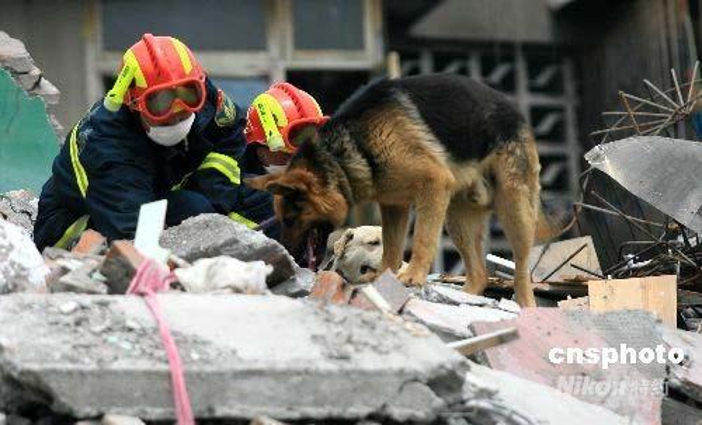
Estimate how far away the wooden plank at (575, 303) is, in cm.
1353.9
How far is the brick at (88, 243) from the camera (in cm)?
1086.3
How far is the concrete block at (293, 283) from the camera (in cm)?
1027.3
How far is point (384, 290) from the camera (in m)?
9.930
